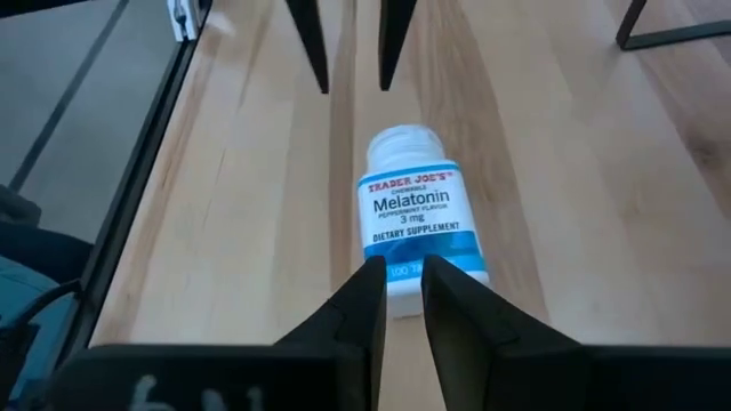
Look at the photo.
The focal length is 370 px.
shift to point the gripper at the black frame bar at pixel column 674, row 35 (inches) = 7 to the right / 3 up
fingertips to the white bottle along approach axis (inches) = 2
jaw tips to the black frame bar at pixel column 674, row 35 forward along the gripper's axis (inches) = 6
